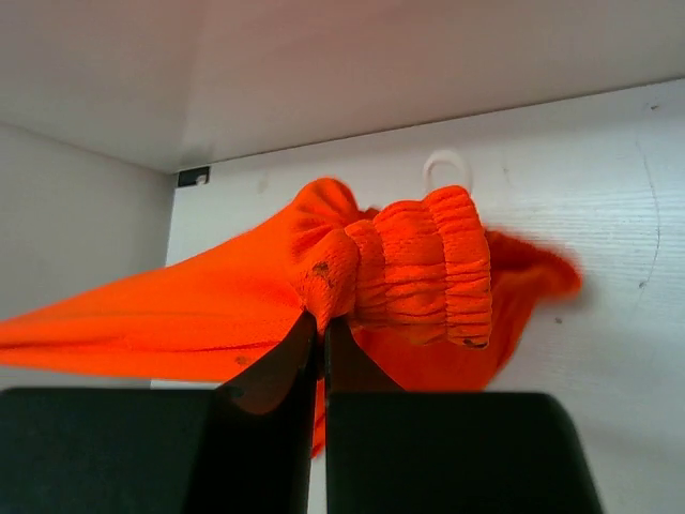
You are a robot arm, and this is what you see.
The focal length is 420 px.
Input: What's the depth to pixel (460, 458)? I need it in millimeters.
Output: 30
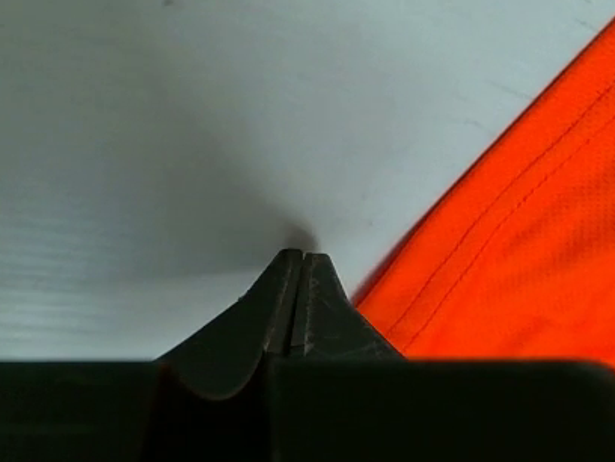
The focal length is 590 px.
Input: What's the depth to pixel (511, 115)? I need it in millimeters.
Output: 126
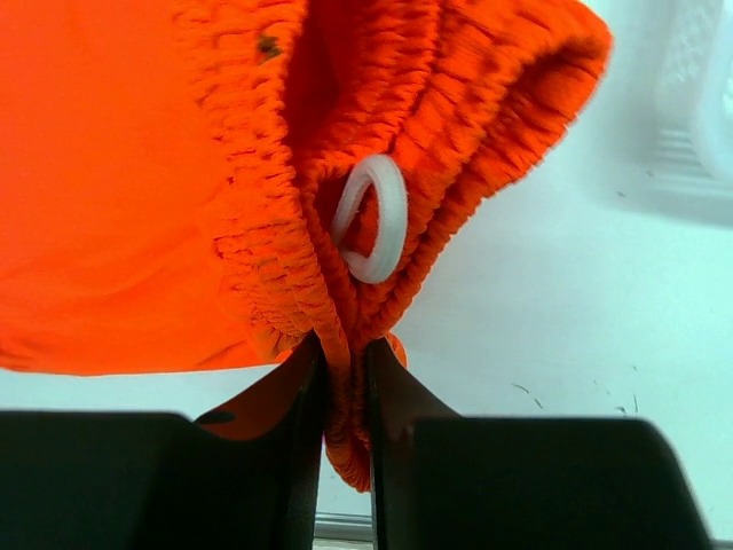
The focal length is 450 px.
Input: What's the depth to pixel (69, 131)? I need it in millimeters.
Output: 299
